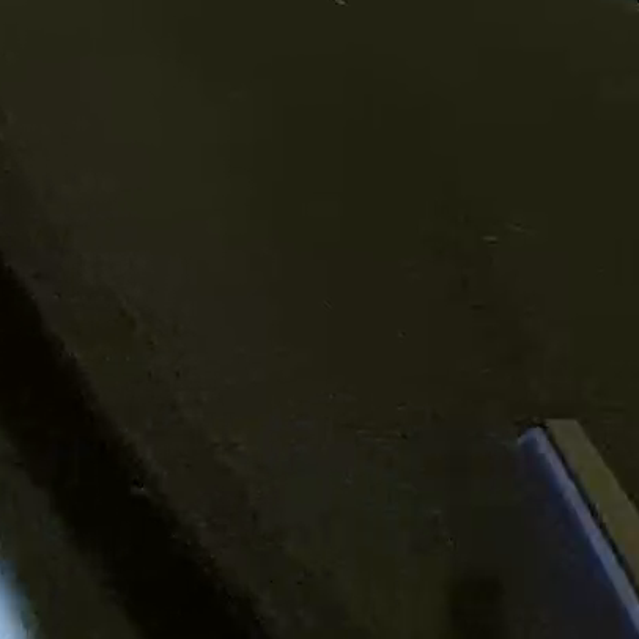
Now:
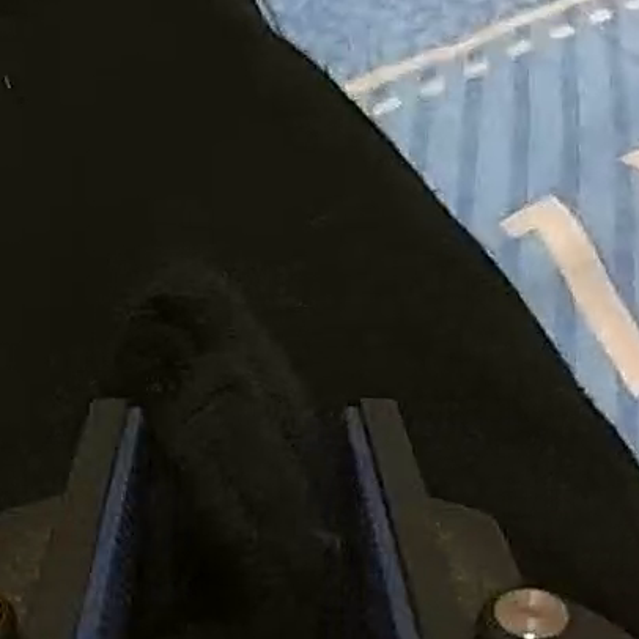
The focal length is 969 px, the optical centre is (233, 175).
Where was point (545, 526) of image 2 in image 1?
out of view
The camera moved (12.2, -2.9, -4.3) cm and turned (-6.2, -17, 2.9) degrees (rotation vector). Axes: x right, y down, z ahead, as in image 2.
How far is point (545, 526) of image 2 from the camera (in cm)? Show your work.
In image 1: out of view, so can't triangulate
Depth ≈ 12.5 cm
